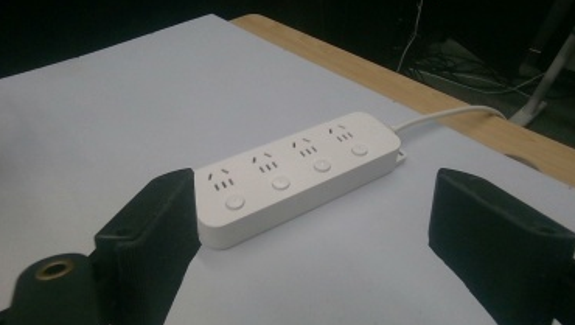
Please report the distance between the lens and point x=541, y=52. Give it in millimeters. Around 1604 mm.
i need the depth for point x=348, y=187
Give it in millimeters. Looks like 310 mm.
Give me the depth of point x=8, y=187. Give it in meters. It's roughly 0.31 m from the lens.
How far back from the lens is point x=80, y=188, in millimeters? 312 mm from the camera.
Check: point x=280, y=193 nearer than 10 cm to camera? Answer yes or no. No
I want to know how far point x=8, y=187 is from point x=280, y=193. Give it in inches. Best guess: 10 in.
